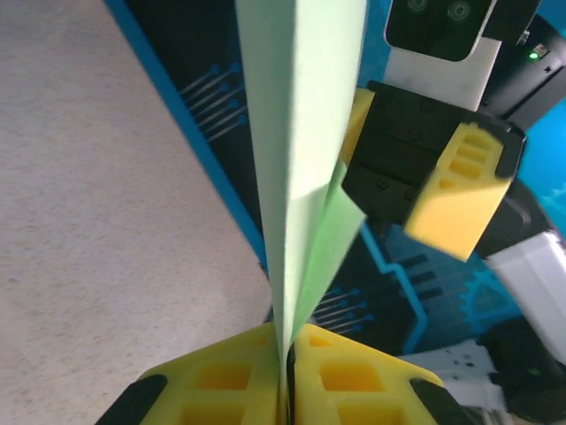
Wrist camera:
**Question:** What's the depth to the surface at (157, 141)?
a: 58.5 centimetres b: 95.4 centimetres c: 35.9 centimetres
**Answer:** a

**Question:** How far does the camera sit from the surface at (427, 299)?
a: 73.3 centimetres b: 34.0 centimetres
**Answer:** a

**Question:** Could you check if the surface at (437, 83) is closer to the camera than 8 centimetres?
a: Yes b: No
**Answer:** b

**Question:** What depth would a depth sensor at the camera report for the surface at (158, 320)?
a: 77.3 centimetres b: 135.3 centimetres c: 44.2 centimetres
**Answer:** c

